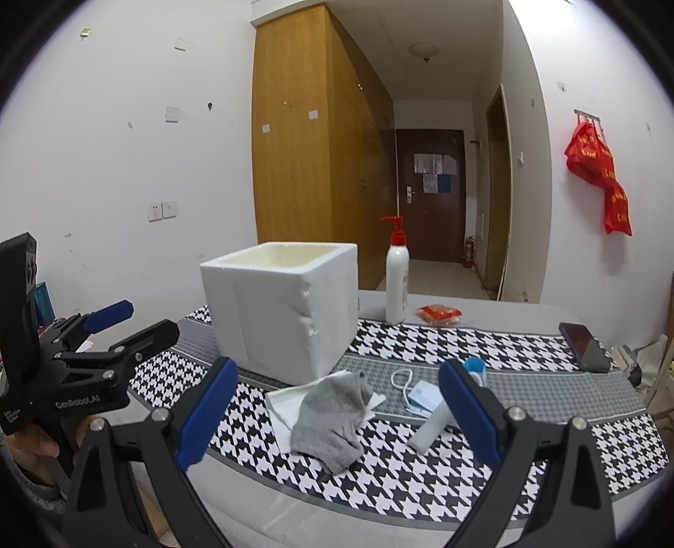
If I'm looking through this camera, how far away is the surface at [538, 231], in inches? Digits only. 44.8
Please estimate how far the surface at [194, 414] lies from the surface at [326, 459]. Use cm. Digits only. 18.3
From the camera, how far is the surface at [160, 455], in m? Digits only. 0.047
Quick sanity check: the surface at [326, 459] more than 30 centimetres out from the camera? no
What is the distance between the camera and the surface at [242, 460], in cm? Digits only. 21.0
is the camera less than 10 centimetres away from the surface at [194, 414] yes
